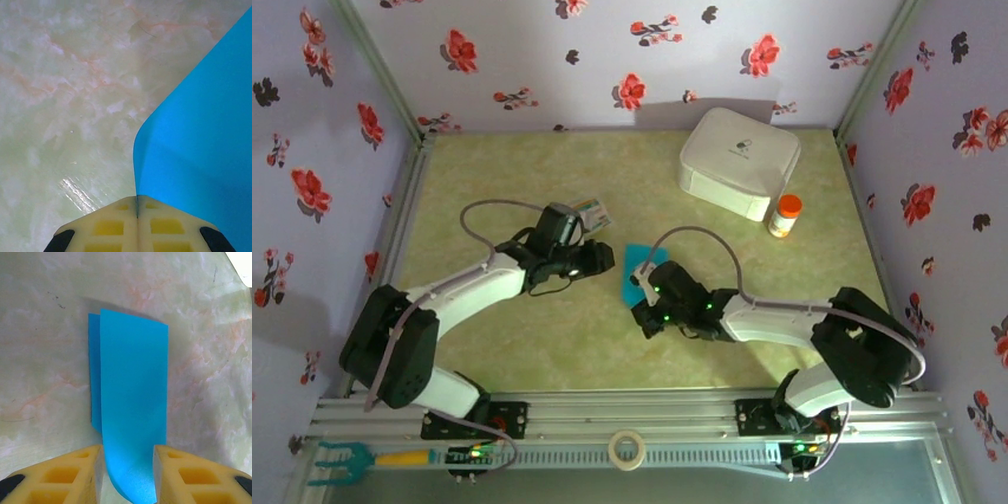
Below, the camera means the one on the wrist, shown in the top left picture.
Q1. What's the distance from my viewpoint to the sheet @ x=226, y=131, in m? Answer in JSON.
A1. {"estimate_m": 0.112}

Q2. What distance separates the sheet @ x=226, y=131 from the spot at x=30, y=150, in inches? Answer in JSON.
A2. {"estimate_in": 5.8}

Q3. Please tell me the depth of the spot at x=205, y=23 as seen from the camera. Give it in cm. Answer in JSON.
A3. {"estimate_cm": 14.5}

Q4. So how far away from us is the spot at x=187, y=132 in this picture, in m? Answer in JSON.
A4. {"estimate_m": 0.121}

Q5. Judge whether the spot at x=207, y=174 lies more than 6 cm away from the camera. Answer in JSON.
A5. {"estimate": true}

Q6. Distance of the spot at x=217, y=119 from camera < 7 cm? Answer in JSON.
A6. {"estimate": false}

